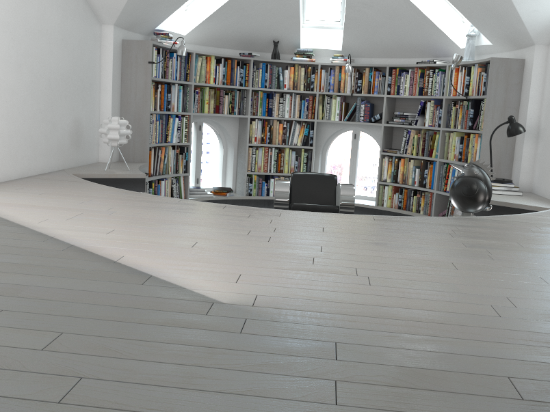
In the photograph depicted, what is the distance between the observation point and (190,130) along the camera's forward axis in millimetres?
7655

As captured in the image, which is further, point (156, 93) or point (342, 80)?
point (342, 80)

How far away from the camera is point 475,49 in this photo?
7.21 m

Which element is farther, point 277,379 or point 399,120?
point 399,120

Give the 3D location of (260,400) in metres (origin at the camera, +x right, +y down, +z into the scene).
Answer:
(-0.03, 0.45, 1.42)

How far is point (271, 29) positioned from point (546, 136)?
3801 millimetres

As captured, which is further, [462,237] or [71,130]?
[71,130]

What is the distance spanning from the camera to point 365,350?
5.80ft

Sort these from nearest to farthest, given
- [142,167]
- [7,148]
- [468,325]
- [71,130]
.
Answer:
[468,325], [7,148], [71,130], [142,167]

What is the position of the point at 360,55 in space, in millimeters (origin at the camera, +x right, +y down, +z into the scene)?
(1190, -2089, 8397)

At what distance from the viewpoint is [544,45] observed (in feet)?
19.8

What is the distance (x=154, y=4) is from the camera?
6452 mm

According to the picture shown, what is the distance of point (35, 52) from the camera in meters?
5.03

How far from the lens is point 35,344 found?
1653 millimetres

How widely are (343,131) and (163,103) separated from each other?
2.79m

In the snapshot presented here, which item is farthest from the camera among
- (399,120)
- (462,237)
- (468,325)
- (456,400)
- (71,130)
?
(399,120)

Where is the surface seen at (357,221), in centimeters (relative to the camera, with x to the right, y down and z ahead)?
(53, 10, 389)

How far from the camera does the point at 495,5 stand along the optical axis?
5.78m

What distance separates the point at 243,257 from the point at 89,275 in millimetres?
723

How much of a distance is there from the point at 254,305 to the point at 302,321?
21cm

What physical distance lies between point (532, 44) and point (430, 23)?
147cm

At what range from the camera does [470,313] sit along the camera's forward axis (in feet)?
7.10

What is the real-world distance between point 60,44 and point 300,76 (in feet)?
12.0
